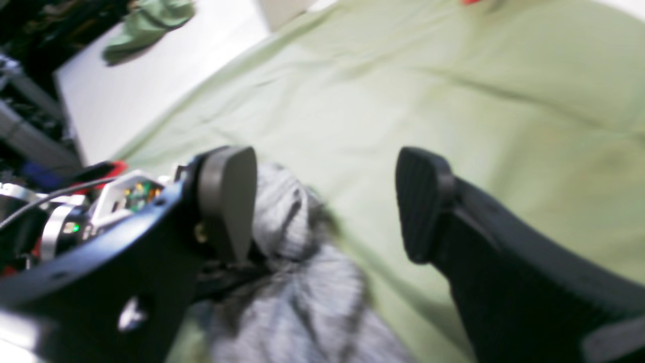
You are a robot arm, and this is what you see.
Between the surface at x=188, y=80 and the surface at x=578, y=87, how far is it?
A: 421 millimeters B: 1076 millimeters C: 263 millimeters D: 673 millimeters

D

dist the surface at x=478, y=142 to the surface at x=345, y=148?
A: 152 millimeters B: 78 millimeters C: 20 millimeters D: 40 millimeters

A

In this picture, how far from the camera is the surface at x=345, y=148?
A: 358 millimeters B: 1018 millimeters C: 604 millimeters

A

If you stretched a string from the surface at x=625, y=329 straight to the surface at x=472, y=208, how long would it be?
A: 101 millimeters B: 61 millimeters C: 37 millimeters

C

